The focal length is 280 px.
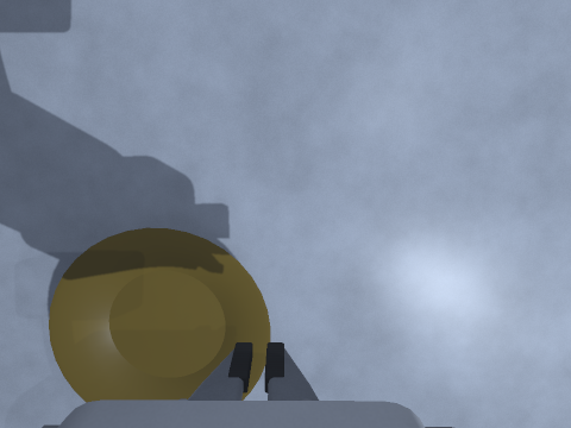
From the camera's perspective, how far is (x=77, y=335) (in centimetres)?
18.3

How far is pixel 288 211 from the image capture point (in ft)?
0.623

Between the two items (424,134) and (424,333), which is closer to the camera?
(424,134)

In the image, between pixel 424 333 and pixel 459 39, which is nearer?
pixel 459 39

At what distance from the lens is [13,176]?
177mm

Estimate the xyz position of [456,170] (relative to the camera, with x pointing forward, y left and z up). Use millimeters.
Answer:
(191, -115, 29)

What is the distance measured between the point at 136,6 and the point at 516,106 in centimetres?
24.9

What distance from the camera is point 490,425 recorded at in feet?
0.730

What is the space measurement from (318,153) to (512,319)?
18.8 centimetres

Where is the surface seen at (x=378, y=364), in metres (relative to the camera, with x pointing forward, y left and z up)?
(0.210, -0.070, -0.112)

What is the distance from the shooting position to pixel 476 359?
213 millimetres

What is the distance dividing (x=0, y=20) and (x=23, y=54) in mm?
22

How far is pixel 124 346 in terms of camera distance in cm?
19.4

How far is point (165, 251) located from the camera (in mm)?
178

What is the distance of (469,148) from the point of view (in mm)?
190

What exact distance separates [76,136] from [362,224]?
197mm

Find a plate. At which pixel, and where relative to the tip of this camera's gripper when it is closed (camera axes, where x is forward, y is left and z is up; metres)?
(154, 316), offset (0.058, 0.080, -0.007)
